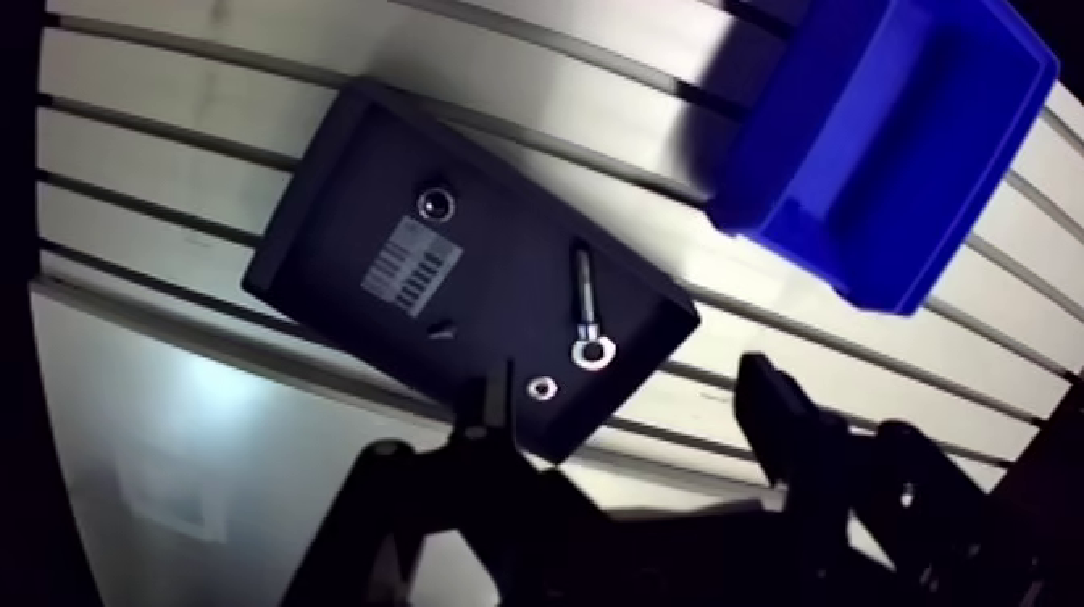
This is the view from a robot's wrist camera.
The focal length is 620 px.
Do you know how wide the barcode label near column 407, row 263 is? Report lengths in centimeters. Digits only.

3.8

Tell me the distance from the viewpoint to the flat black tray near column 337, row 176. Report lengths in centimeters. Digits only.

29.9

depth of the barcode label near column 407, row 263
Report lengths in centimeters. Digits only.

32.3

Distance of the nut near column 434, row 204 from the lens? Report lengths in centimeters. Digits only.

30.1

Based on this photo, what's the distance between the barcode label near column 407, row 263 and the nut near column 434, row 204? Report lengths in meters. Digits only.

0.039

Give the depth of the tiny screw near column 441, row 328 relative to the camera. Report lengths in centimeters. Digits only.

33.8

